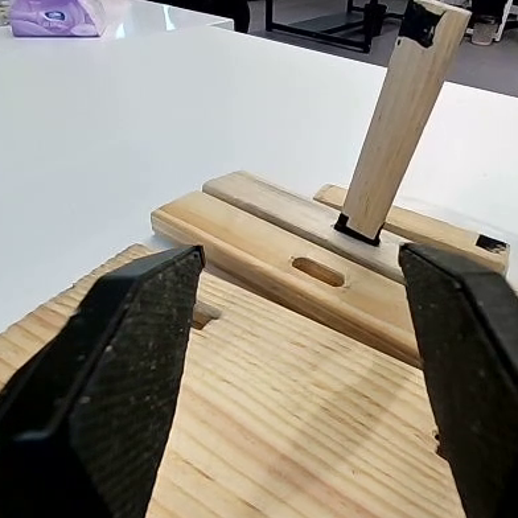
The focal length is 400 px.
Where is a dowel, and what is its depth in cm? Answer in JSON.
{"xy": [411, 107], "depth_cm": 18.3}
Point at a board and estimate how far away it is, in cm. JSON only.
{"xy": [301, 422], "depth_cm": 14.3}
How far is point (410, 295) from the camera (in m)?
0.10
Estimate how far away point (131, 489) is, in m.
0.06
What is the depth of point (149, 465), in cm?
7.1
